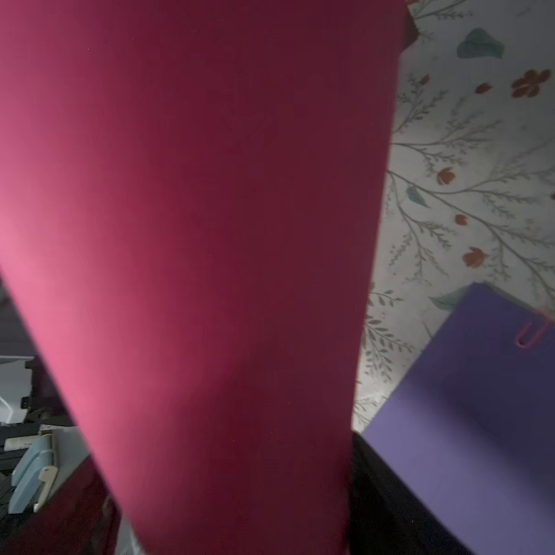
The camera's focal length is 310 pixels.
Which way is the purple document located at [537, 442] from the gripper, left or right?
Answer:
right
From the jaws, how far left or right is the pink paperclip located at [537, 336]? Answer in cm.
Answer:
right: 15.7 centimeters
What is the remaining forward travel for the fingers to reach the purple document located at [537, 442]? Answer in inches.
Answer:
1.7 inches
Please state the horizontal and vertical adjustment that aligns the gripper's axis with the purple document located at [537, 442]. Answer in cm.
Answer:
right: 15.1 centimeters; down: 5.3 centimeters
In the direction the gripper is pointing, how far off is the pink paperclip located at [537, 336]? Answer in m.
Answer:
0.070 meters
